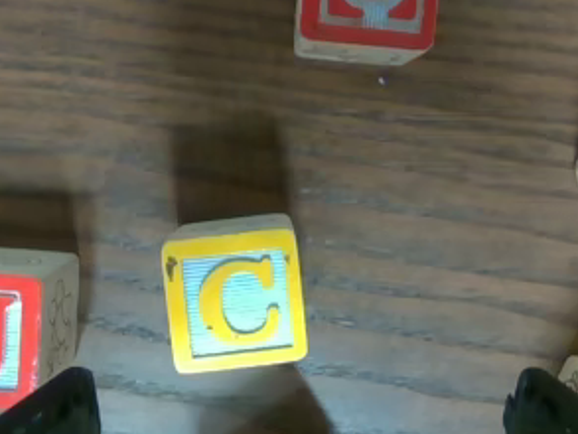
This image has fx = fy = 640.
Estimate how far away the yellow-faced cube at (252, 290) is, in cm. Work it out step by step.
True span: about 2.9 cm
Endpoints: (168, 301), (301, 285)
Span in the image = sqrt((301 - 168)^2 + (301 - 285)^2) = 134 px
Distance from the camera = focal length * true span / span in the image = 640 * 2.9 / 134 = 13.9 cm
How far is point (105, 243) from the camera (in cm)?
16.9
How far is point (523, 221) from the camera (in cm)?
17.4
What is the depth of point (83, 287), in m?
0.17
